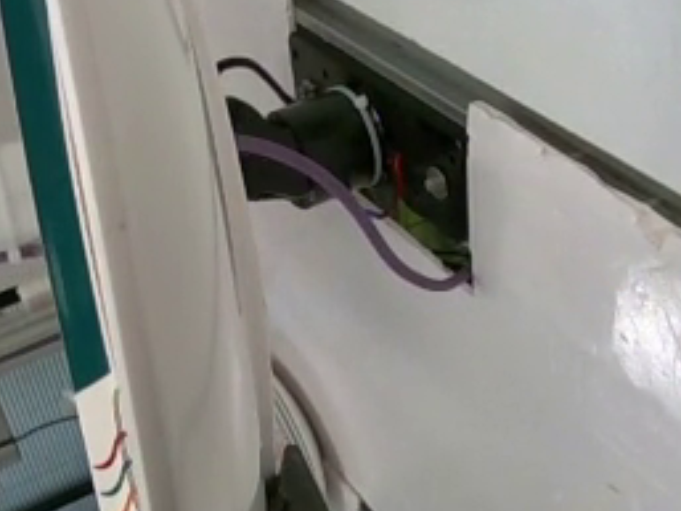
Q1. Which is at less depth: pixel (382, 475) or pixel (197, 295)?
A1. pixel (197, 295)

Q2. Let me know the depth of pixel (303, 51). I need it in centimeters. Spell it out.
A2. seventy centimetres

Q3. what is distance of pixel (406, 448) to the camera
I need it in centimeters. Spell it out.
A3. eighty-two centimetres

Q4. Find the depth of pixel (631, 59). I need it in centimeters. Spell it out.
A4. forty-four centimetres

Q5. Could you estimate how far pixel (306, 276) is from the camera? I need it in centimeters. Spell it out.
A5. eighty-eight centimetres

